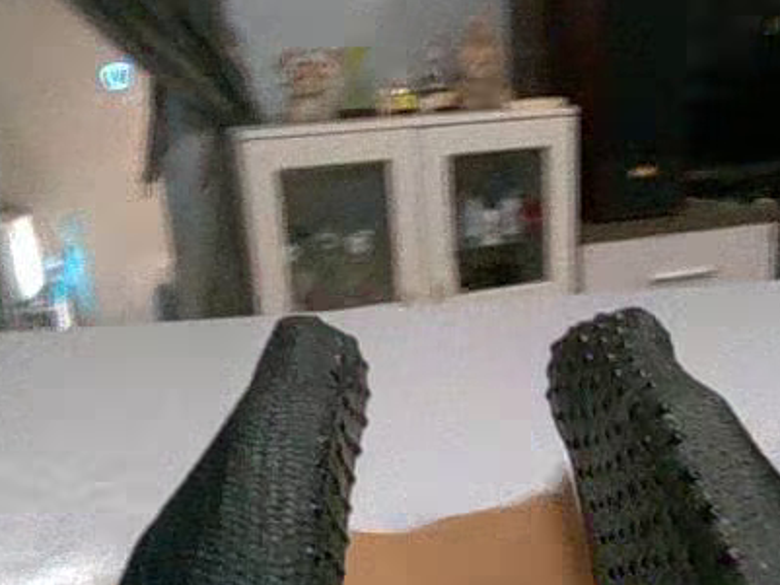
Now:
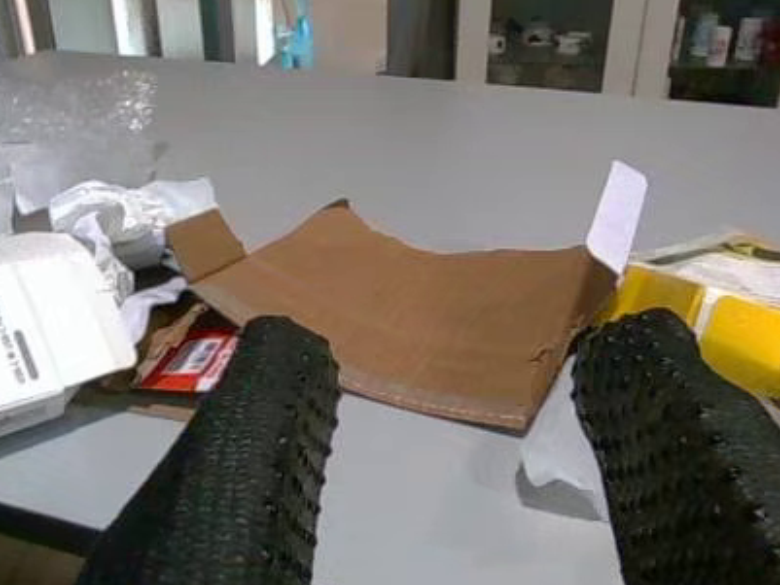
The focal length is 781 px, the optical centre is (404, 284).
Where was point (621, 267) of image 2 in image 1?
hidden
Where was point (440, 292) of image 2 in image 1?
[417, 580]
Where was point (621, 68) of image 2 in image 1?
[410, 257]
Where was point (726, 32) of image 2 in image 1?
[492, 214]
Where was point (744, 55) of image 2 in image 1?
[511, 231]
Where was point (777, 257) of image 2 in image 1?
hidden
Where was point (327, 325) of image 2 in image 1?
out of view
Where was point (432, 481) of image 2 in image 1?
out of view
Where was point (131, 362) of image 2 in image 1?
out of view
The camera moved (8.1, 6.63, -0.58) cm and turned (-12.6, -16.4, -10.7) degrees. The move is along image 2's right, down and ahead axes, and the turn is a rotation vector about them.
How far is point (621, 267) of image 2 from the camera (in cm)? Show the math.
In image 1: hidden, so can't triangulate
Depth ~ 30.3 cm
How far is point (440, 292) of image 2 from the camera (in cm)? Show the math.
In image 1: (417, 580)
Lens distortion: small
Without the rotation = (417, 580) rotated by (12.6, 16.4, 10.7) degrees = (601, 421)
Shift in x = 601 - 440 = 161 px
Pixels from centre = 601 - 404 = 197 px
Depth = (focal length * move right - pixels from centre * move ahead) / shift = (781 * 8.1 - 197 * (-0.58)) / 161 = (6326.1 - (-114.26)) / 161 = 6440.36 / 161 = 40.0 cm
